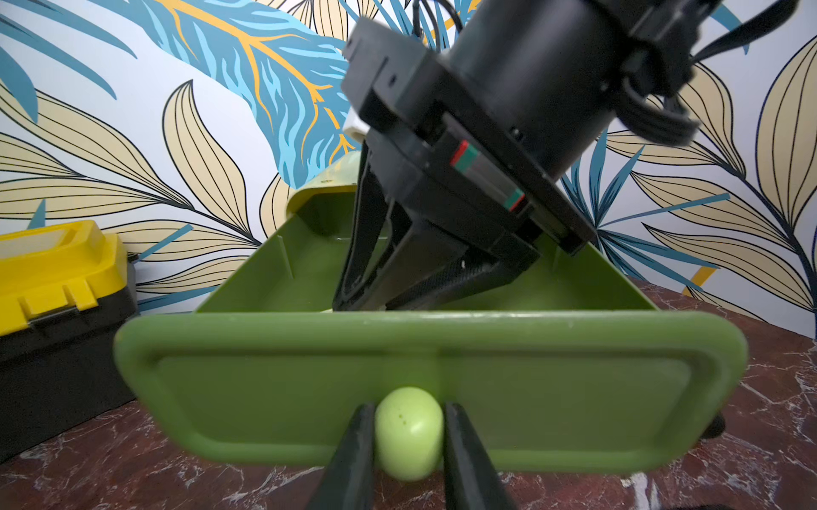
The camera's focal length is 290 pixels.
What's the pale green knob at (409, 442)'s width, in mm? 19mm.
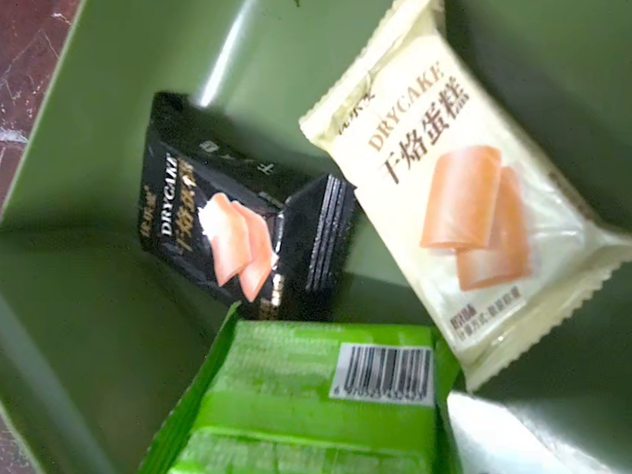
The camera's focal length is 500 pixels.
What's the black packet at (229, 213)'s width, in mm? 44mm.
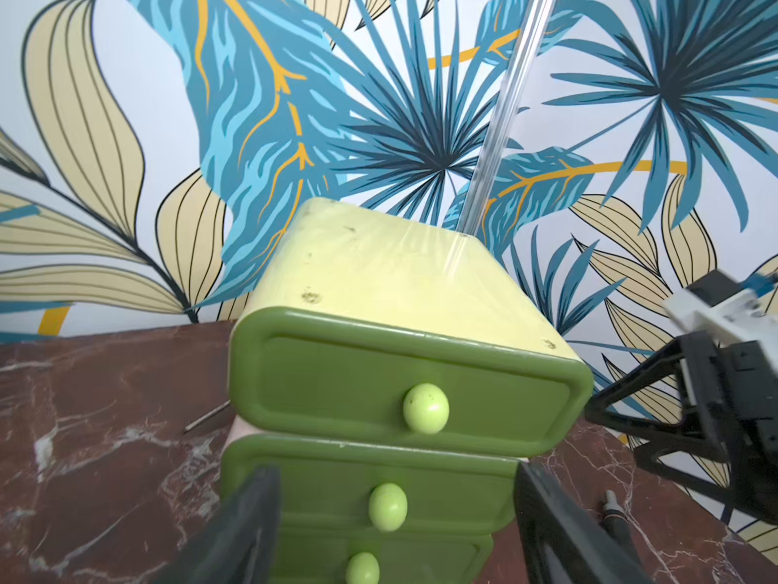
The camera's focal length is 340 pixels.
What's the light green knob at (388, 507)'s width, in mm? 23mm.
